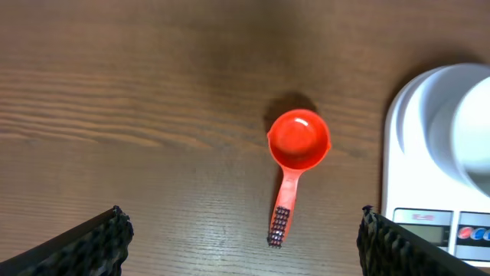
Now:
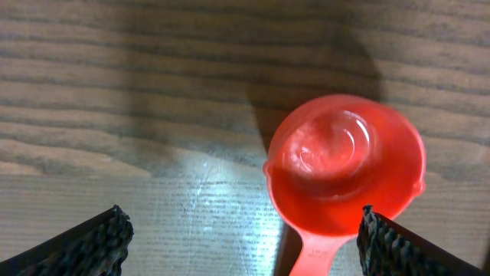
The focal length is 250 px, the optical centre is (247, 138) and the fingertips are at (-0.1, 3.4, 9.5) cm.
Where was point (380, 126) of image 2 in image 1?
[314, 124]
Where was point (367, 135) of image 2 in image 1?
[310, 130]
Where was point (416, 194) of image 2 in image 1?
[327, 149]
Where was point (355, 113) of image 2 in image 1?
[304, 119]
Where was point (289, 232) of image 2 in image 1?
[278, 173]
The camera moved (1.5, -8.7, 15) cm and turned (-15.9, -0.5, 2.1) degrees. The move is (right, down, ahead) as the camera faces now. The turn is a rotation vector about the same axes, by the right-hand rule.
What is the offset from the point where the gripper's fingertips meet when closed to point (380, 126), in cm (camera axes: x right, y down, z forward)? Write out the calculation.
Match in image 1: (314, 124)
Lens distortion: small
Corrected for the turn = (314, 124) rotated by (15.9, 0.5, -2.1) degrees = (318, 49)
Shift in y = 49 - 126 = -77 px
Pixels from centre = 49 - 138 = -89 px
Depth = (focal length * move down - pixels from centre * move ahead) / shift = (250 * (-8.7) - (-89) * 15) / (-77) = (-2175 - (-1335)) / (-77) = -840 / (-77) = 10.9 cm
Right of the camera = (x - centre x) * depth / focal length = (380 - 247) * 10.9 / 250 = 5.8 cm
Down from the camera = (y - centre y) * depth / focal length = (126 - 138) * 10.9 / 250 = -0.5 cm
From the fingertips = (right, down, depth) - fingertips = (5.8, -0.5, 10.9) - (-0.1, 3.4, 9.5) = (5.9, -3.9, 1.4) cm
Is that point where the fingertips would close? no
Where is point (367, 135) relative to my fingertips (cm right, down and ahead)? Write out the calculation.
Match in image 1: (310, 130)
Lens distortion: small
Corrected for the turn = (310, 130) rotated by (15.9, 0.5, -2.1) degrees = (314, 55)
Shift in y = 55 - 135 = -80 px
Pixels from centre = 55 - 138 = -83 px
Depth = (focal length * move down - pixels from centre * move ahead) / shift = (250 * (-8.7) - (-83) * 15) / (-80) = (-2175 - (-1245)) / (-80) = -930 / (-80) = 11.6 cm
Right of the camera = (x - centre x) * depth / focal length = (367 - 247) * 11.6 / 250 = 5.6 cm
Down from the camera = (y - centre y) * depth / focal length = (135 - 138) * 11.6 / 250 = -0.1 cm
From the fingertips = (right, down, depth) - fingertips = (5.6, -0.1, 11.6) - (-0.1, 3.4, 9.5) = (5.7, -3.5, 2.1) cm
Is that point where the fingertips would close? no
